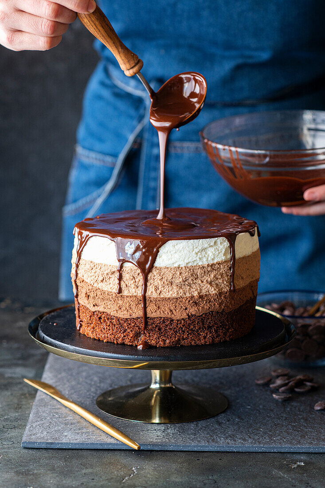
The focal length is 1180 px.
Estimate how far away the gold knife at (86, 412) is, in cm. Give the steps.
Edges: (31, 379), (139, 447)
Real size across the view ≈ 12.4 cm
Size in the image = √((139 - 31)² + (447 - 379)²) = 128 px
Depth = focal length · real size / size in the image = 1180 · 12.4 / 128 = 114.3 cm
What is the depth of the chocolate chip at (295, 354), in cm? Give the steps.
Edges: (285, 355), (305, 355)
Real size across the view ≈ 2.2 cm
Size in the image = 305 - 285 = 20 px
Depth = focal length · real size / size in the image = 1180 · 2.2 / 20 = 129.8 cm
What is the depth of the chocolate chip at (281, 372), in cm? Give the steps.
Edges: (271, 373), (289, 370)
Real size across the view ≈ 2.0 cm
Size in the image = √((289 - 271)² + (373 - 370)²) = 18 px
Depth = focal length · real size / size in the image = 1180 · 2.0 / 18 = 131.1 cm
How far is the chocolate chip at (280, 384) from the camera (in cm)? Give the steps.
Edges: (272, 389), (288, 380)
Real size across the view ≈ 1.9 cm
Size in the image = √((288 - 272)² + (389 - 380)²) = 18 px
Depth = focal length · real size / size in the image = 1180 · 1.9 / 18 = 124.6 cm
